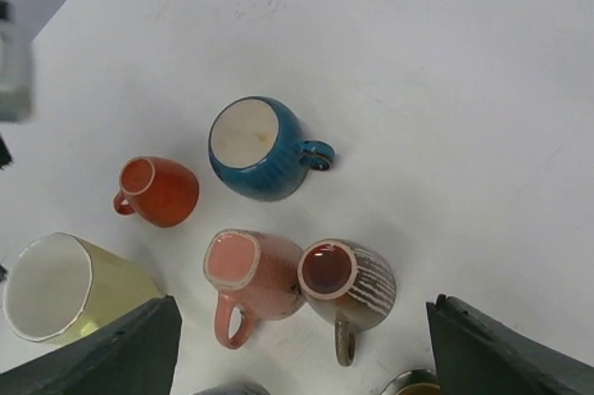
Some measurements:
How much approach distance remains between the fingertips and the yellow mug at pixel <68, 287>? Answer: 14.2 cm
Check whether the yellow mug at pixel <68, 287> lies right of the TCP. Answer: no
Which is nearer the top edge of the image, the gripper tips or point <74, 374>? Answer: the gripper tips
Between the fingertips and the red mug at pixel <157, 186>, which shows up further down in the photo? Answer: the fingertips
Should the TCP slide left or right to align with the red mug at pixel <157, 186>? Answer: left
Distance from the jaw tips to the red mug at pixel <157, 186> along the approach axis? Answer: 24.6 cm
